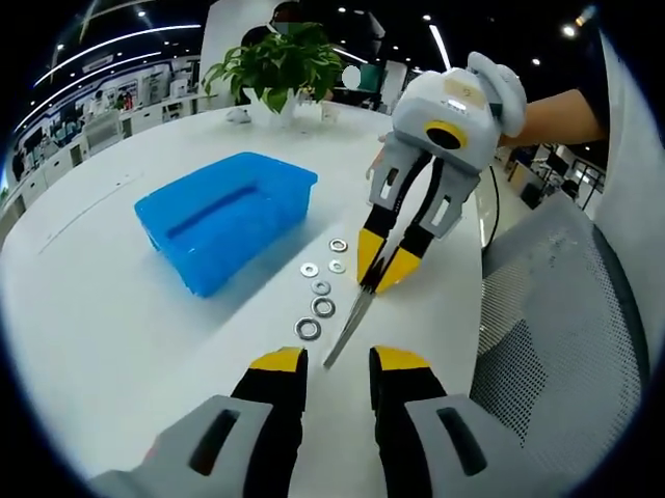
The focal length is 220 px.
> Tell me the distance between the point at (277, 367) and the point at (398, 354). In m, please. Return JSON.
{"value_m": 0.057}
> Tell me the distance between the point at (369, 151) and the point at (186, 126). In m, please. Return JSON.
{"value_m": 0.664}
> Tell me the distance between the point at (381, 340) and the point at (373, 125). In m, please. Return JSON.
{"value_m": 0.969}
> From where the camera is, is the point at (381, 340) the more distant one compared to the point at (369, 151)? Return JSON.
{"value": false}
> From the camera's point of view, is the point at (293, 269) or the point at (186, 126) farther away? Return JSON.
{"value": "point at (186, 126)"}
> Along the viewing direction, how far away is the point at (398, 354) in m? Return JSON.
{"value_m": 0.096}
